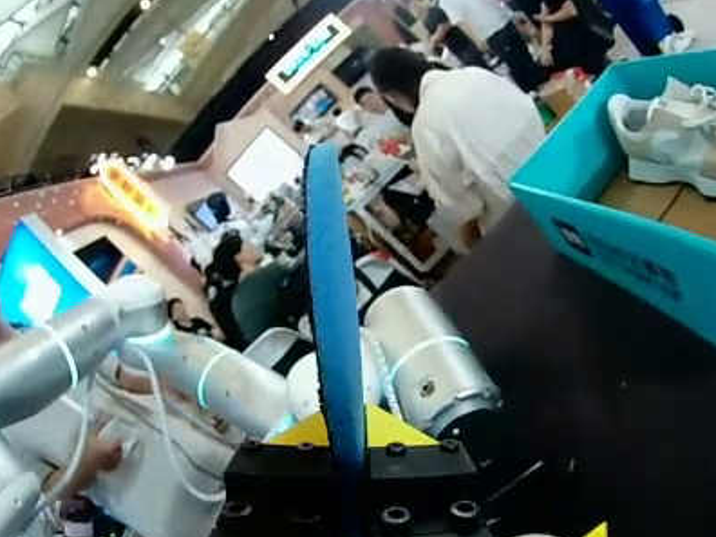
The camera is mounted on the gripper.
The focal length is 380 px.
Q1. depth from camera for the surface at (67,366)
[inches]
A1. 15.0 in.

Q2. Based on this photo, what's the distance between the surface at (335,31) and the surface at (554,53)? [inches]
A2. I get 183.2 in.

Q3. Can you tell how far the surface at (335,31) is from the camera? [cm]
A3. Somewhere near 560.2 cm.

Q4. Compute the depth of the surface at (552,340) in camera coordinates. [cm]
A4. It's 42.7 cm away.

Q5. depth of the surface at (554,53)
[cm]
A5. Roughly 211.9 cm.

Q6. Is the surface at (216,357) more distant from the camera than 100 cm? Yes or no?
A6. no

